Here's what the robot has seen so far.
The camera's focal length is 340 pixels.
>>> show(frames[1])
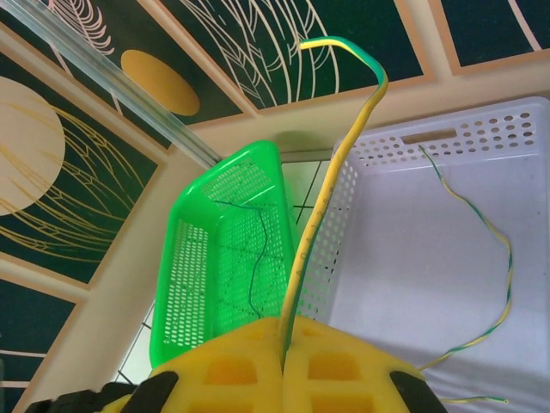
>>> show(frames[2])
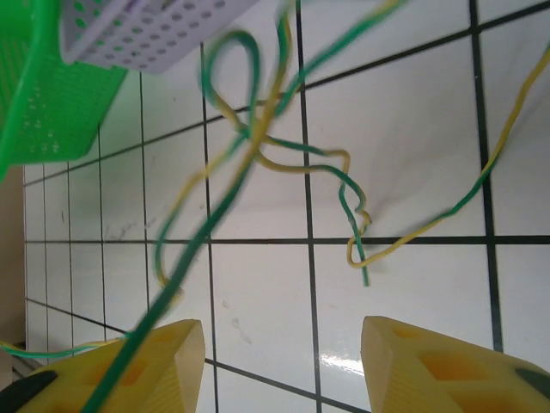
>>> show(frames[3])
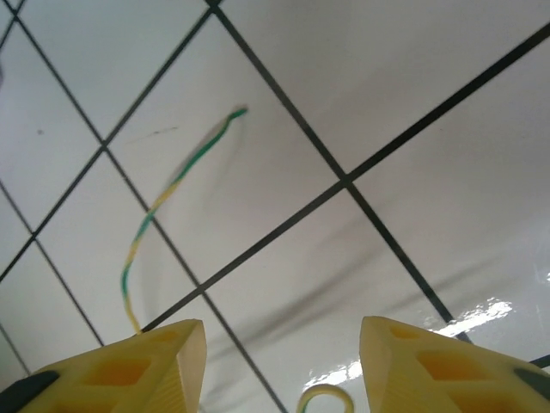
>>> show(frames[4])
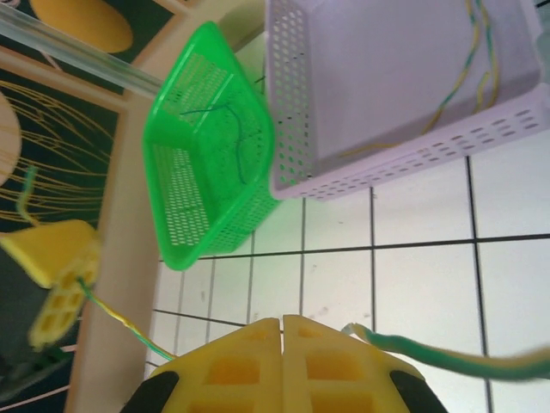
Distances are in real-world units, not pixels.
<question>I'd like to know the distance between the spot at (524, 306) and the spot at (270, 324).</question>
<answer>About 26.3 cm</answer>
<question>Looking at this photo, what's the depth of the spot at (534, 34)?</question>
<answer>About 21.5 cm</answer>
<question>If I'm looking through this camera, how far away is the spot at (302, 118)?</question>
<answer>About 44.2 cm</answer>
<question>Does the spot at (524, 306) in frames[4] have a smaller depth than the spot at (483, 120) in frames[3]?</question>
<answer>No</answer>
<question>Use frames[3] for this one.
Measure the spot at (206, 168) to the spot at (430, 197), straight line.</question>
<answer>About 10.4 cm</answer>
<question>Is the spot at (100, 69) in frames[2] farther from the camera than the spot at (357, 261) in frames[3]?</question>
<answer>Yes</answer>
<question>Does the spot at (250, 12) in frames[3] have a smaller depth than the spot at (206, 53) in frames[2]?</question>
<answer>Yes</answer>
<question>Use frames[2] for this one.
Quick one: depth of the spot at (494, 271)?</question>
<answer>About 15.6 cm</answer>
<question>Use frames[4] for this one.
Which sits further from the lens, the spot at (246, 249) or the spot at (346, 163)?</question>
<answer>The spot at (246, 249)</answer>
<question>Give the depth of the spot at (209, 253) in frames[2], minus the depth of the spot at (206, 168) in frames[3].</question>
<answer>11.1 cm</answer>
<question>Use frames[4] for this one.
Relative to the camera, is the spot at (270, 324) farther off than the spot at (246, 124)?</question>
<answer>No</answer>
